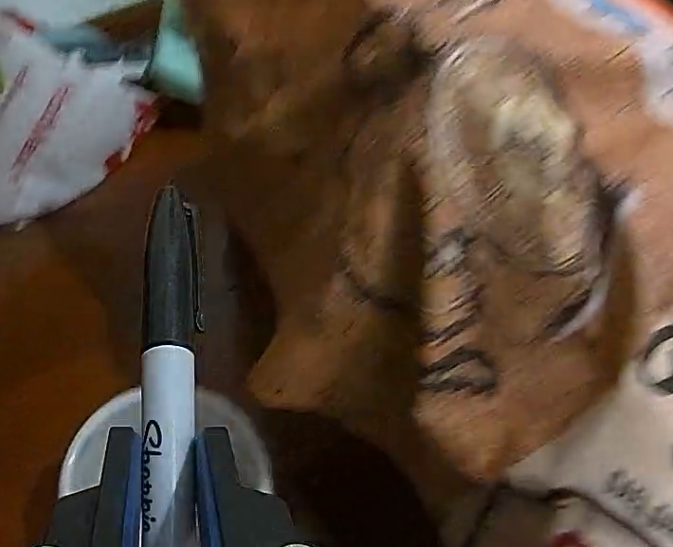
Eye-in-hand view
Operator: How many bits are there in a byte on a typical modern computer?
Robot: Eight bits
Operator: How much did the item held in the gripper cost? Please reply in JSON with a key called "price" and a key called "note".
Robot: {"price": null, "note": "The photo doesn't show what it cost, so I can't tell."}
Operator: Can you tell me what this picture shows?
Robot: A gripper holds an upright marker above a brown surface, with a blurry brown printed bag or wrapper and some white packaging around it.
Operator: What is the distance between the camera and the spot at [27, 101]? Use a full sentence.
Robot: Measured from the camera, the spot at [27, 101] is 0.692m away.
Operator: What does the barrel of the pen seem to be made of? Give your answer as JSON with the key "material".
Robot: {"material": "plastic"}
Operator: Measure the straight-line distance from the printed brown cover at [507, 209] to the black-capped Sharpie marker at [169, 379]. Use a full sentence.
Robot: As the crow flies, the printed brown cover at [507, 209] to the black-capped Sharpie marker at [169, 379] is 0.230m.
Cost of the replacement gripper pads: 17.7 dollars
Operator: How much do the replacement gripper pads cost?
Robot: 17.7 dollars
